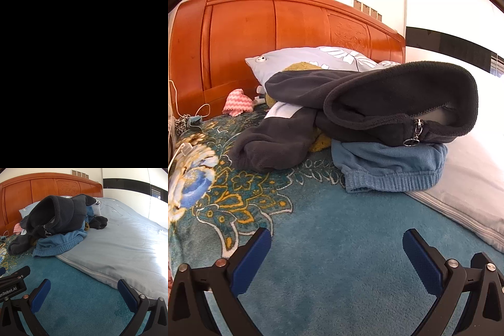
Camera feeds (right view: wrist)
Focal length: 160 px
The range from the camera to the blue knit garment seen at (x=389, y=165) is 19 cm.
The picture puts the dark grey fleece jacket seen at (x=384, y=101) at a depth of 15 cm.
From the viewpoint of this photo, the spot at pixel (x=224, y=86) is 40 cm away.
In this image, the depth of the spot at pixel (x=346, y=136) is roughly 21 cm.
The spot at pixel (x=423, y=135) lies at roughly 15 cm from the camera.
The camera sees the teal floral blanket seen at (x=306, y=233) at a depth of 14 cm.
